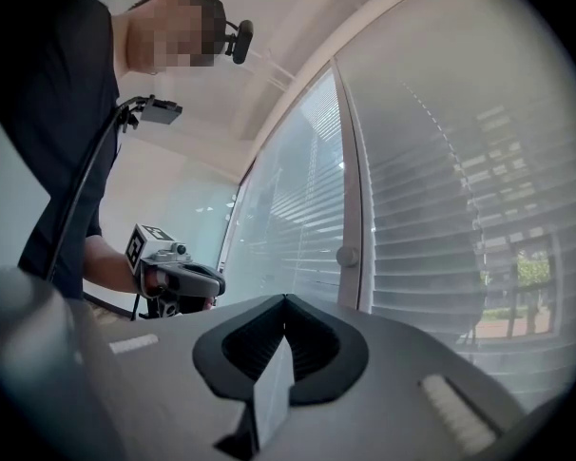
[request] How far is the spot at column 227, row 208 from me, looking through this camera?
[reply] about 1937 mm
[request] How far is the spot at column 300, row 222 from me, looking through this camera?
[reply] about 399 mm
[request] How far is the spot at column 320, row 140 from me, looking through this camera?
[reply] about 425 mm
